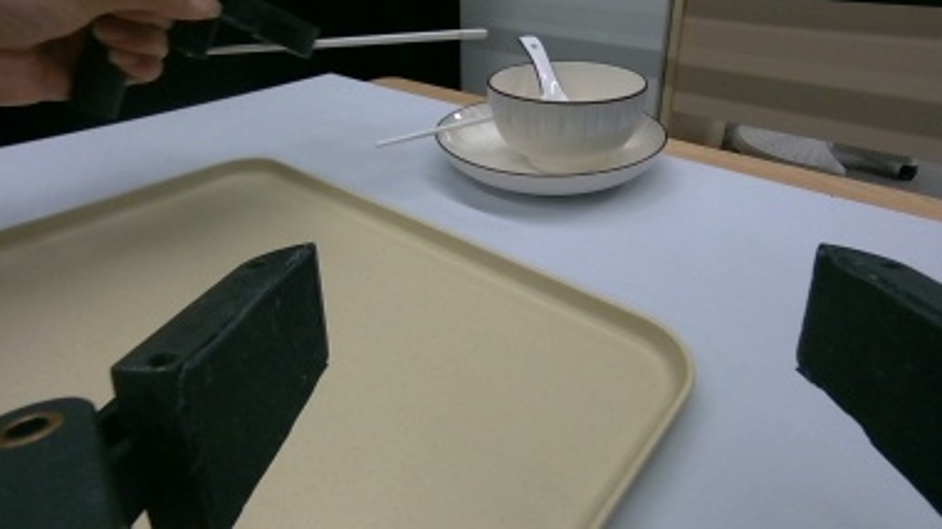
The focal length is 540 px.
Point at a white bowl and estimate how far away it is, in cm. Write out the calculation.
Position in the image: (567, 134)
Edge pixels: (495, 117), (641, 117)
Apparent size = 641 - 495 = 146 px
True size: about 10.0 cm
Distance = focal length * true size / apparent size = 540 * 10.0 / 146 = 37.0 cm
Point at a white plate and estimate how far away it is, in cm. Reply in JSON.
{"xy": [513, 174], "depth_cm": 35.2}
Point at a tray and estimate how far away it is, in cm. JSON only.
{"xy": [498, 399], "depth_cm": 21.9}
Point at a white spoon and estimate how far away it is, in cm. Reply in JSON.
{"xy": [535, 48], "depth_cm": 43.1}
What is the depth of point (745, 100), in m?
1.359
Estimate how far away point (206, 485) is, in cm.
6.2
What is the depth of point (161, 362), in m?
0.060
